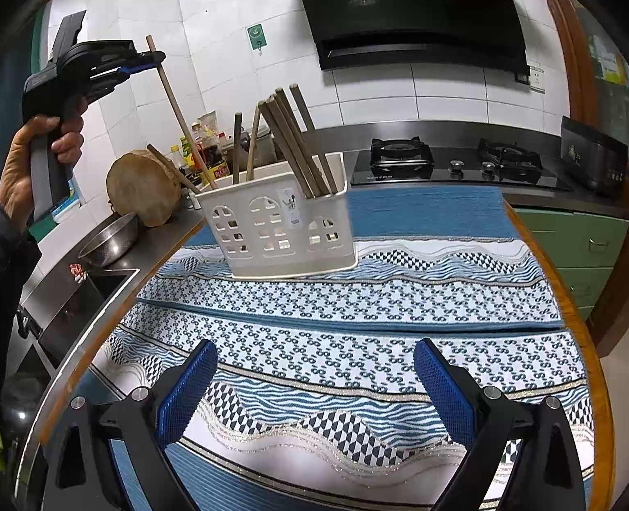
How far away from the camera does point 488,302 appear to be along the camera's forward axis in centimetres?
23.0

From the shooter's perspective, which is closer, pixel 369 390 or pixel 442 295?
pixel 369 390

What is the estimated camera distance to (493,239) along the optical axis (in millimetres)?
313

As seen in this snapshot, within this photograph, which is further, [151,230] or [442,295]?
[151,230]

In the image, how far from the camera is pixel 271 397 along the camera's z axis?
0.208 m

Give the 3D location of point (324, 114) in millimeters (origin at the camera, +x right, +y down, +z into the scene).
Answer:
(46, -622, 980)

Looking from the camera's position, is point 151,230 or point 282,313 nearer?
point 282,313

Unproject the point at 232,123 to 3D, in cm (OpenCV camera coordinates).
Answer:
(-40.4, -66.2, 107.7)

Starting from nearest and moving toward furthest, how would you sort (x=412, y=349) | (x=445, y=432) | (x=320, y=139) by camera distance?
(x=445, y=432)
(x=412, y=349)
(x=320, y=139)

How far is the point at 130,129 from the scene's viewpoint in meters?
0.715

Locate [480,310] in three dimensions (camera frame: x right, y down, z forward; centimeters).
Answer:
(17.9, 5.6, 22.4)

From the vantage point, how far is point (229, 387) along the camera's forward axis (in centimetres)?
22.3

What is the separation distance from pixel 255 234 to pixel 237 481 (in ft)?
0.920

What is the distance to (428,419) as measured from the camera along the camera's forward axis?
15.7cm

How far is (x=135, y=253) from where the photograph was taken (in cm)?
65.6

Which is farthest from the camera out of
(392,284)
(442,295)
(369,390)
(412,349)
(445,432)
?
(392,284)

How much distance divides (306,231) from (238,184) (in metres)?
0.100

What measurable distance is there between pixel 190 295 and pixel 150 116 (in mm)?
862

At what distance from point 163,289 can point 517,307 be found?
0.535 metres

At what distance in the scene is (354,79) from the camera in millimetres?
855

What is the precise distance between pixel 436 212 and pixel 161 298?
1.639ft

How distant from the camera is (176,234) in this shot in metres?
0.674

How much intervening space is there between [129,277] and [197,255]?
252 mm
